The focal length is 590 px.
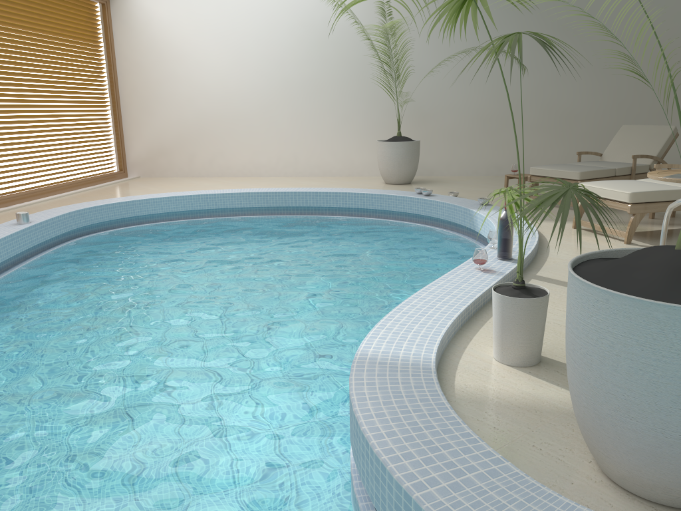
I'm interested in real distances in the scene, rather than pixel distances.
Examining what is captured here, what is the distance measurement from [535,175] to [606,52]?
3651 millimetres

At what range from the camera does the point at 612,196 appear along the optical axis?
4990 mm

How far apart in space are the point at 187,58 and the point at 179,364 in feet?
25.8

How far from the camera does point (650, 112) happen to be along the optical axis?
9250 mm

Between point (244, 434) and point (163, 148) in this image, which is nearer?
point (244, 434)

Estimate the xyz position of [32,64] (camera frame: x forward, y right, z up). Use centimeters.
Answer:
(826, -431, 268)

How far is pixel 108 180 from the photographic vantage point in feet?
32.5

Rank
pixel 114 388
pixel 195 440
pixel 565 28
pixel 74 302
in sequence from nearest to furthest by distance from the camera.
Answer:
pixel 195 440, pixel 114 388, pixel 74 302, pixel 565 28

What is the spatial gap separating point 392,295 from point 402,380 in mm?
2180

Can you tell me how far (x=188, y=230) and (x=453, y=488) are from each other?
5.89 meters

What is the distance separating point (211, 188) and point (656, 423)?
7.93 metres

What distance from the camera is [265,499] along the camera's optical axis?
2.16 m

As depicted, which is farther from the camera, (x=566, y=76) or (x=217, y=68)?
(x=217, y=68)

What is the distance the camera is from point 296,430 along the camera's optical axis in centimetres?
262

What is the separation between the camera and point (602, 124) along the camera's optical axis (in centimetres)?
938

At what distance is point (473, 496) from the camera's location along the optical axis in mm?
1631

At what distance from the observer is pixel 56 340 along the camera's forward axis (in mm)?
3714

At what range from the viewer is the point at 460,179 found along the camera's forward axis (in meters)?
9.43

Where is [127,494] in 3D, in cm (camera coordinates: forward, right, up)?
(220, -80, -89)

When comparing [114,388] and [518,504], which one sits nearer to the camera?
[518,504]

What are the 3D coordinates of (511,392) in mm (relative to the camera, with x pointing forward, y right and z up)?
(2383, 692, -555)

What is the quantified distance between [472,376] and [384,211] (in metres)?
5.16

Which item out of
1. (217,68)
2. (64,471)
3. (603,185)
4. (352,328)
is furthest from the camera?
(217,68)
